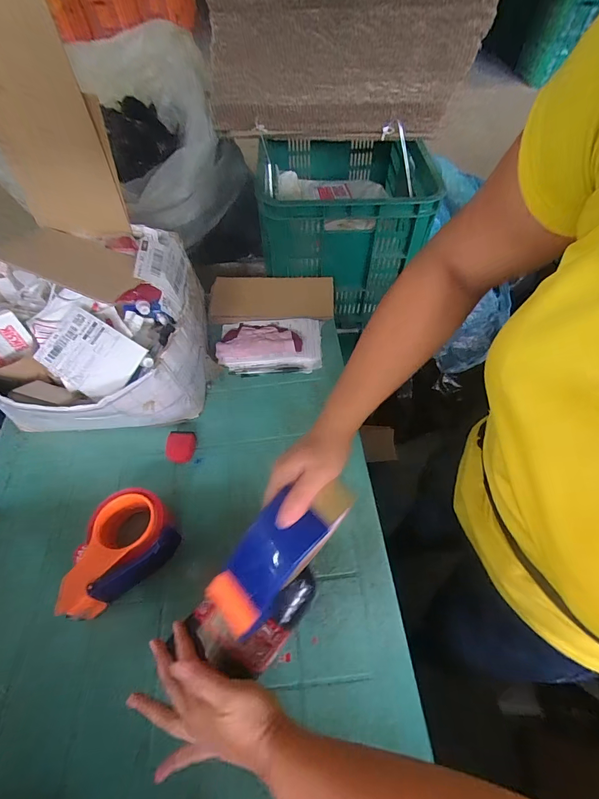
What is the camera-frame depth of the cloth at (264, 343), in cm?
69.6
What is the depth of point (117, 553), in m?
0.455
